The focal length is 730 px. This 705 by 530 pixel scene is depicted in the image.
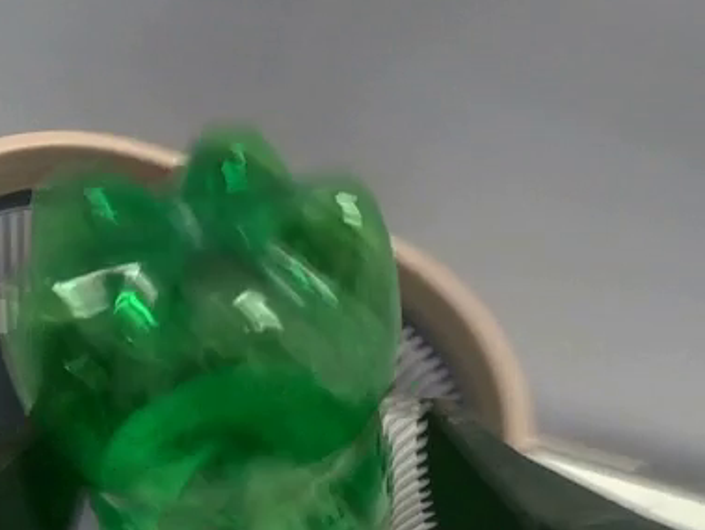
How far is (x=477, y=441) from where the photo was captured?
4.52 inches

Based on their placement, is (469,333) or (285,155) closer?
(469,333)

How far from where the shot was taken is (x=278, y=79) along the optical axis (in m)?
0.436

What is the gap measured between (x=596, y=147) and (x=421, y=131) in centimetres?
10.5

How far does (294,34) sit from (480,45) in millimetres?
101

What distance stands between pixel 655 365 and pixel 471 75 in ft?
1.077

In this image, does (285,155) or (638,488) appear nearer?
(285,155)

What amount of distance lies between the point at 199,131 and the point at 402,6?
0.487 feet

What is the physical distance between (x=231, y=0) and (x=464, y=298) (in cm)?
21.5

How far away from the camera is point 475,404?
29.5 centimetres

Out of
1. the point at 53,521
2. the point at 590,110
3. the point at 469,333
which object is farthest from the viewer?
the point at 590,110

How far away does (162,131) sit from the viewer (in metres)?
0.467

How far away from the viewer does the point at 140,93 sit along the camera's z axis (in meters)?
0.447

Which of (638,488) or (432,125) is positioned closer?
(432,125)

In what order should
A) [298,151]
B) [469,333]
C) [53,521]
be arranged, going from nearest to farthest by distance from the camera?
[53,521] < [469,333] < [298,151]

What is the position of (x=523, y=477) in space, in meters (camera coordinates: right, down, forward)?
(0.023, 0.029, 0.099)

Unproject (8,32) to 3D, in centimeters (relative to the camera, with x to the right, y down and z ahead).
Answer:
(-20.1, -13.6, 41.9)

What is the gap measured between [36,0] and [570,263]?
385mm

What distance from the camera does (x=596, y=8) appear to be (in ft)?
1.298

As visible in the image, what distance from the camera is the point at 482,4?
397 millimetres

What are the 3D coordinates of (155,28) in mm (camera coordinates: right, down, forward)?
(-112, -133, 414)

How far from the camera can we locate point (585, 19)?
401mm

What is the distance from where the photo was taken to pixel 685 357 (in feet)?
2.017
